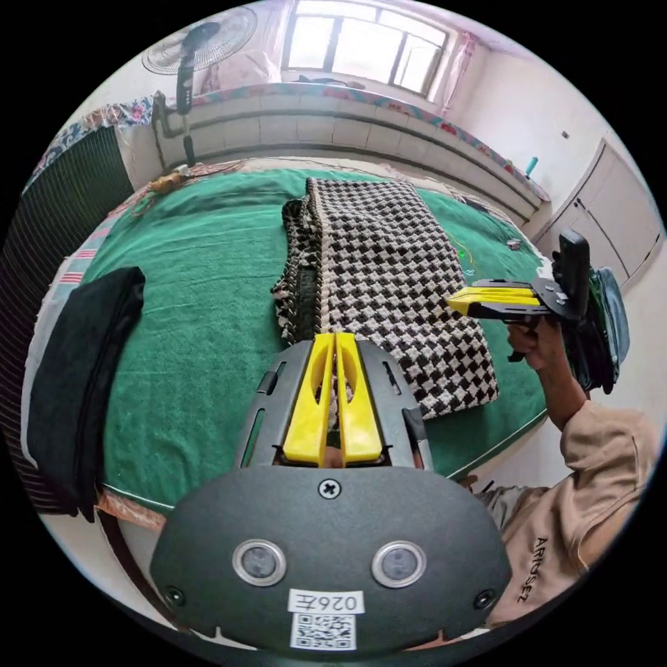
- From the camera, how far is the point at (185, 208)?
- 32.4 centimetres
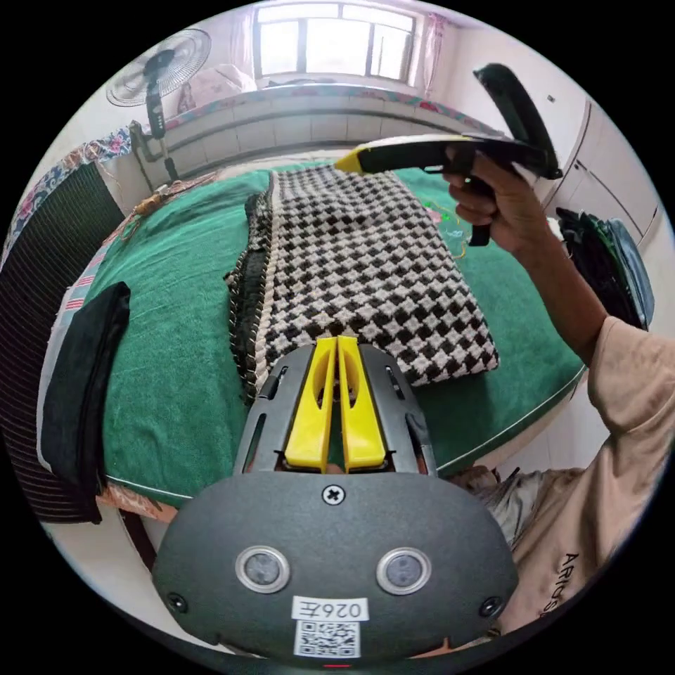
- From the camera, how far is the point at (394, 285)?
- 21.6 centimetres
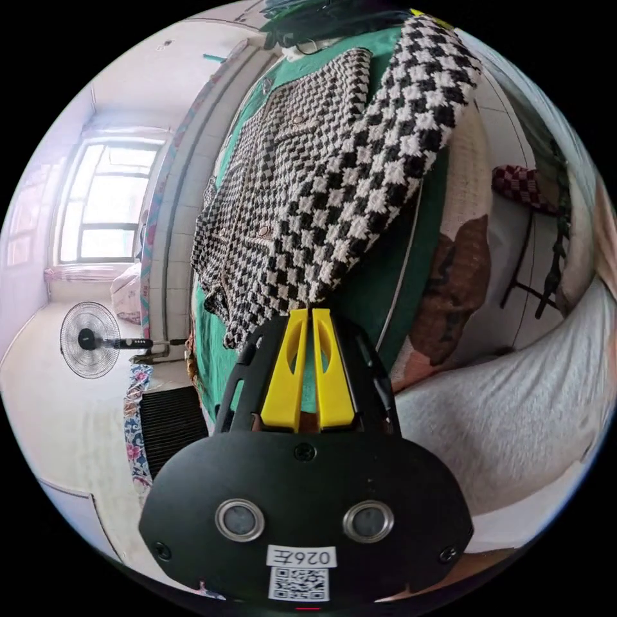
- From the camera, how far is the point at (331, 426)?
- 6.2 centimetres
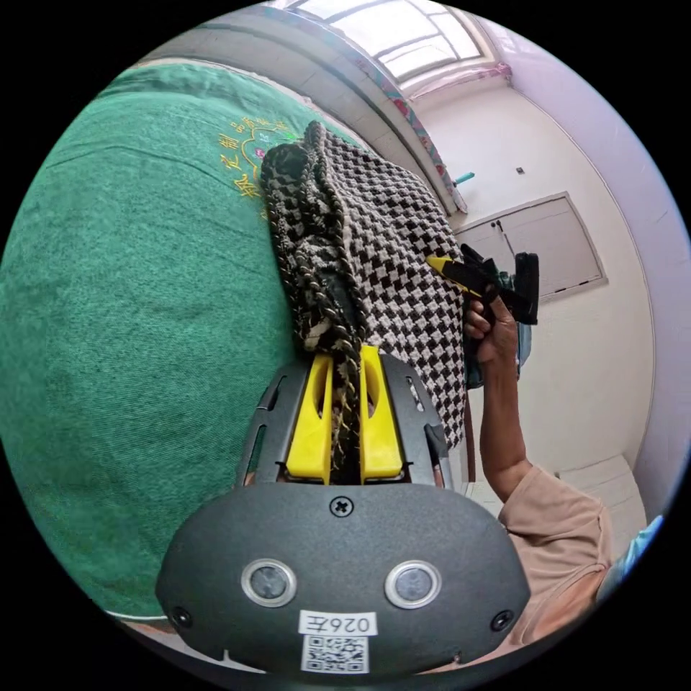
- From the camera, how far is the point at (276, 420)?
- 7.6 centimetres
